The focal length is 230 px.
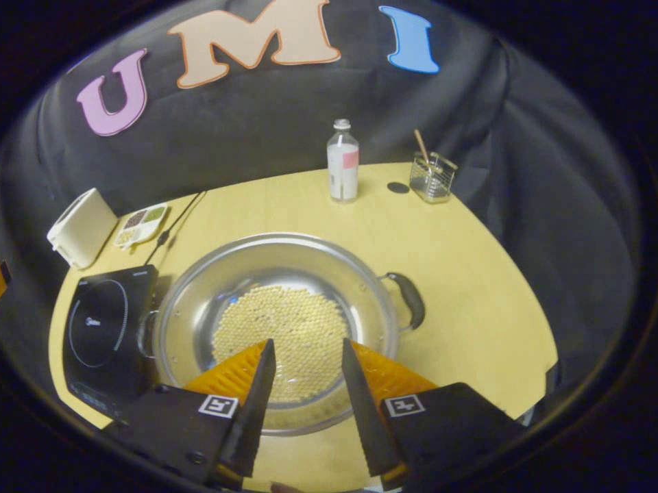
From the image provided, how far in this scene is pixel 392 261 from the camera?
0.342m

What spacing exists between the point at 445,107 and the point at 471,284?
0.546 metres

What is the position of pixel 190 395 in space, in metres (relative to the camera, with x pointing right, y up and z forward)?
(-0.055, -0.069, 0.055)

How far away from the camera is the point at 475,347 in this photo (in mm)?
225

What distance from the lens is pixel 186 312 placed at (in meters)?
0.235

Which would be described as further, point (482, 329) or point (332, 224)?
point (332, 224)

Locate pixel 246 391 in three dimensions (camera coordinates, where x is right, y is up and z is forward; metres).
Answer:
(-0.035, -0.074, 0.073)

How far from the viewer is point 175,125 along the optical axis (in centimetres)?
35.7

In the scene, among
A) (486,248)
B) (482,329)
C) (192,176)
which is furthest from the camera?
(192,176)

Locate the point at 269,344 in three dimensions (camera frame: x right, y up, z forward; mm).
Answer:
(-38, -72, 125)

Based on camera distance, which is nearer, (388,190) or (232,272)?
(232,272)

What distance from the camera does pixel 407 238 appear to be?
0.379 m

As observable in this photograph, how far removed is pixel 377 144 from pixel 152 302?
2.204 ft

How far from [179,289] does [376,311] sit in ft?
0.804

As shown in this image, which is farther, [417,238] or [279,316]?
[417,238]

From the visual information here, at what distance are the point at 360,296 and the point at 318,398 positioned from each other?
0.484 ft

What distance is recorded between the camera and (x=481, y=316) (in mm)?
257

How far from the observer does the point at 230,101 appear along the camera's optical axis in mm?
356

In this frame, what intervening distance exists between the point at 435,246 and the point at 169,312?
0.432m

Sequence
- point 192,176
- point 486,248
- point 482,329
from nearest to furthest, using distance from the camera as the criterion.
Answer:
point 482,329
point 486,248
point 192,176

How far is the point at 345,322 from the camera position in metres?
0.262

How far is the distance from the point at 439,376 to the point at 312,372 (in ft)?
0.530

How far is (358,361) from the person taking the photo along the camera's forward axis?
0.109 metres
